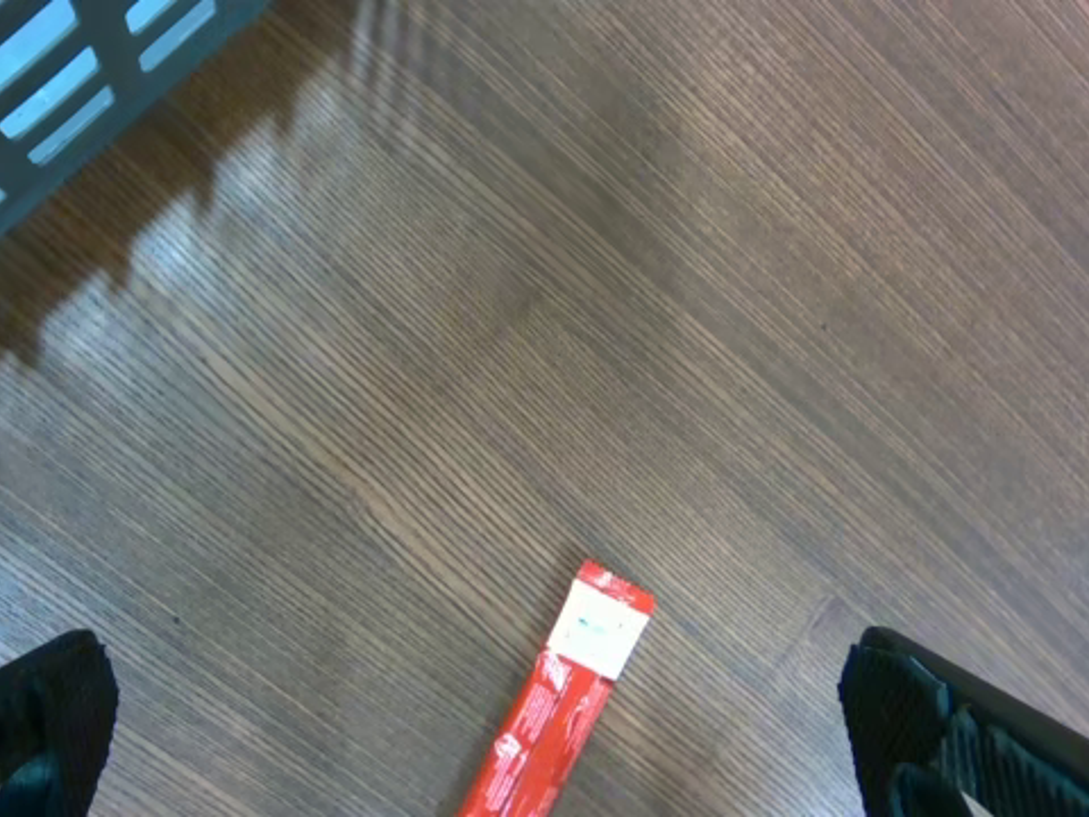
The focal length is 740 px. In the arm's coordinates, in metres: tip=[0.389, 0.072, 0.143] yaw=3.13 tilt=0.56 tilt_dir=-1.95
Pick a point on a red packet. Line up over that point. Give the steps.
Red packet: at (604, 616)
Going straight down, the gripper lands at: (376, 538)
Error right in the picture ≈ 0.077 m
Error up in the picture ≈ -0.027 m
Picture right, in the arm's axes = (cos(yaw), sin(yaw)) = (cos(3.13), sin(3.13)) = (-1.000, 0.012)
Picture up, in the arm's axes = (-sin(yaw), cos(yaw)) = (-0.012, -1.000)
Move = error right × picture right + error up × picture up = 0.077 × (-1.000, 0.012) + (-0.027) × (-0.012, -1.000) = (-0.077, 0.028) m
New position = tip + move = (0.389, 0.072) + (-0.077, 0.028) = (0.312, 0.100) m
Distance to move = √((-0.077)² + 0.028²) = 0.082 m
Lined up before the move (within 0.02 m)? 0.082 ≥ 0.02, so no
